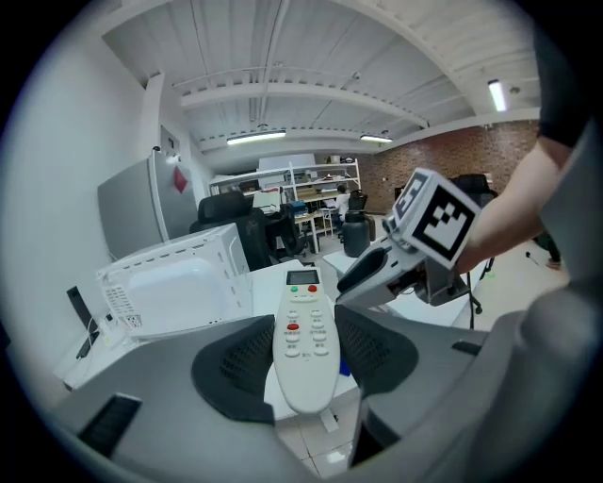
Prompt: Has the white remote control at 303,344 got more than 0.56 feet of space between it and the camera? True or false?
Response: false

Prompt: If you measured straight from the white remote control at 303,344 to the surface at 236,121 with a ruler, what would you get?
Response: approx. 11.4 feet

Prompt: The surface at 303,276 and the surface at 272,159: how much farther off is the second one?
Response: approx. 12.1 feet

Prompt: What's the z-distance of the surface at 399,207 from the camera?
Response: approx. 0.5 feet

Prompt: i need the depth for the surface at 236,121
Response: approx. 7.2 feet

Prompt: Okay, the surface at 298,138 versus the surface at 376,192: which one's closer to the camera?
Response: the surface at 298,138

Prompt: distance camera the surface at 280,140
Response: approx. 10.7 feet

